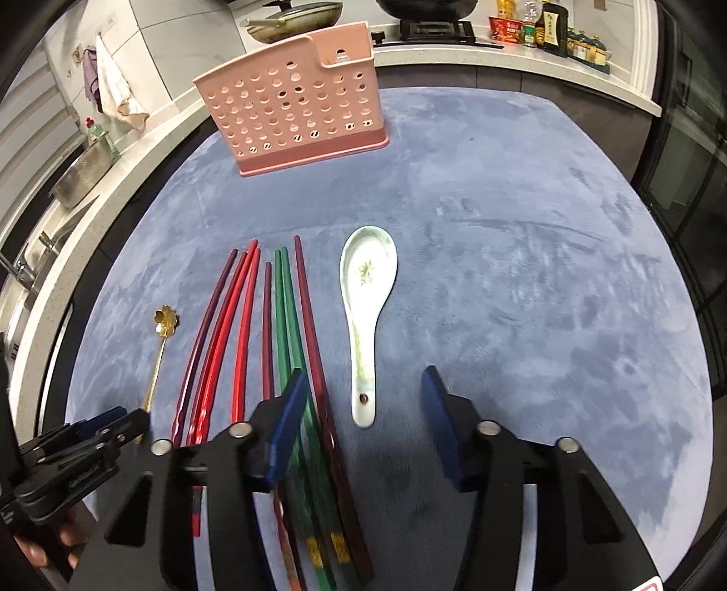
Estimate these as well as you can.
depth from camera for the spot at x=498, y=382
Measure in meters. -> 0.138 meters
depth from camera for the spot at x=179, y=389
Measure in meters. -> 0.171 meters
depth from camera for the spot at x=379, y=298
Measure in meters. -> 0.174 meters
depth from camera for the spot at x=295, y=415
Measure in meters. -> 0.095 meters
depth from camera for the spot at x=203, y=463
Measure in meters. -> 0.063 meters
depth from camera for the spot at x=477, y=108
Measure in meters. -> 0.305 meters
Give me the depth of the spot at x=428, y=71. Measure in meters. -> 0.478 meters
